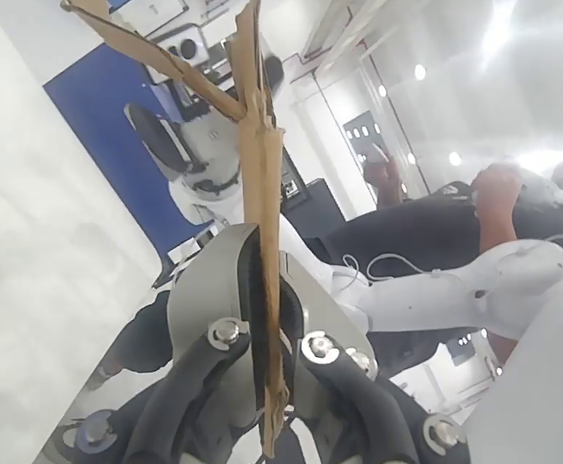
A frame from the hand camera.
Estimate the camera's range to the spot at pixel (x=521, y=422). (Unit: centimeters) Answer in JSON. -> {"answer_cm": 30}
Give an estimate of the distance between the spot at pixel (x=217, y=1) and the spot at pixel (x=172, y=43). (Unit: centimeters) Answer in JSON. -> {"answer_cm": 632}
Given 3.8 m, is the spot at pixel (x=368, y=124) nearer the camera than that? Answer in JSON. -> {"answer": false}
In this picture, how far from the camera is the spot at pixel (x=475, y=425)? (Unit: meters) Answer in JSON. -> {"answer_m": 0.34}
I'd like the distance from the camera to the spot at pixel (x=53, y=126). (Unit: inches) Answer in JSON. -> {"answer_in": 22}
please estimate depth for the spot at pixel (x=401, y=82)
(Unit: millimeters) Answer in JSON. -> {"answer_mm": 7130}
